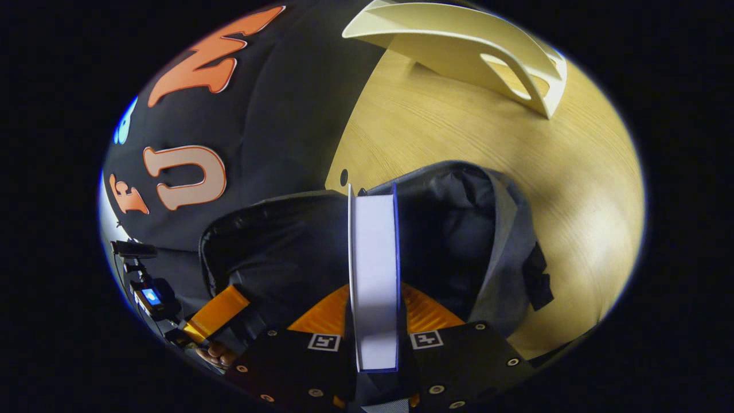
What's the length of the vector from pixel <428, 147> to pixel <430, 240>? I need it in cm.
16.0 cm or so.
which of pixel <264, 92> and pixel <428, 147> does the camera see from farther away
pixel <264, 92>
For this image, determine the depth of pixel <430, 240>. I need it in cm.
Somewhere near 22.3 cm.
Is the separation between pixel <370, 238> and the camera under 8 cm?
Nope
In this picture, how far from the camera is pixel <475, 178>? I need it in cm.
It's about 16.9 cm away.
